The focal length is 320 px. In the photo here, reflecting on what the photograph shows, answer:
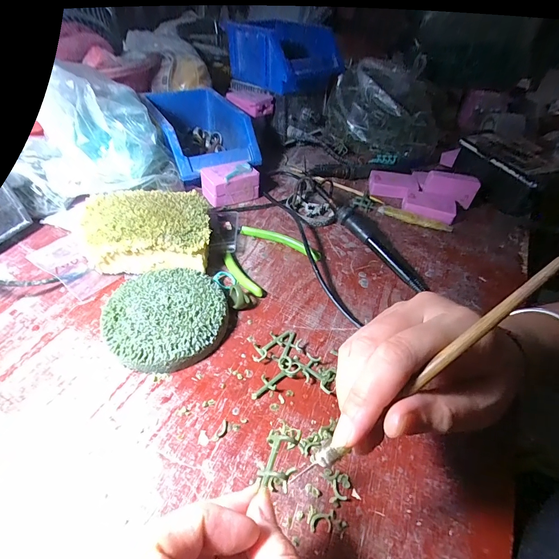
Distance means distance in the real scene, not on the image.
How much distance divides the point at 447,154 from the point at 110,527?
65.9 cm

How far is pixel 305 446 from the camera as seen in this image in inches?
9.00

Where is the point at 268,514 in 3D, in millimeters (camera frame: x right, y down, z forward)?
(-5, 108, 147)

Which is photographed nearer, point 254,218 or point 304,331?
point 304,331

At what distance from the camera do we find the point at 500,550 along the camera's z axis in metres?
0.198

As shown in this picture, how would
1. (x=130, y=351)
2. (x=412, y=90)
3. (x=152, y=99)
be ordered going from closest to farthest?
(x=130, y=351)
(x=152, y=99)
(x=412, y=90)

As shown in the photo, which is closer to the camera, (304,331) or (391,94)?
(304,331)

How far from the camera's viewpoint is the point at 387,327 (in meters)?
0.166

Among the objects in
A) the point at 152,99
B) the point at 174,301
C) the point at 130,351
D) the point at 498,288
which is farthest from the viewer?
the point at 152,99

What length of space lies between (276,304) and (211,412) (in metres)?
0.121

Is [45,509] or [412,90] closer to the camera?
[45,509]

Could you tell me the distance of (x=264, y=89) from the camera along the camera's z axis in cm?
52.3

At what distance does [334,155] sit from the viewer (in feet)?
1.804

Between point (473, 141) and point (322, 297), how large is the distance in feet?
1.263

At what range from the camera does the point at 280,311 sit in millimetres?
316

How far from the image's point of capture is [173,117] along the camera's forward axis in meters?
0.508

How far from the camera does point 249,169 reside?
1.413 feet

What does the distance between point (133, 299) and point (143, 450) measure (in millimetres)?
121

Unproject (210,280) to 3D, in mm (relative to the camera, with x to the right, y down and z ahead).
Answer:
(-66, 1, 307)

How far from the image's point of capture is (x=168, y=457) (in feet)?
0.719

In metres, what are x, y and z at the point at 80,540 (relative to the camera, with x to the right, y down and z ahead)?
(-0.116, 0.152, 0.187)

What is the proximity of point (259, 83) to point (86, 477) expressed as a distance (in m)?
0.559

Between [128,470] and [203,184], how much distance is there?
1.103ft
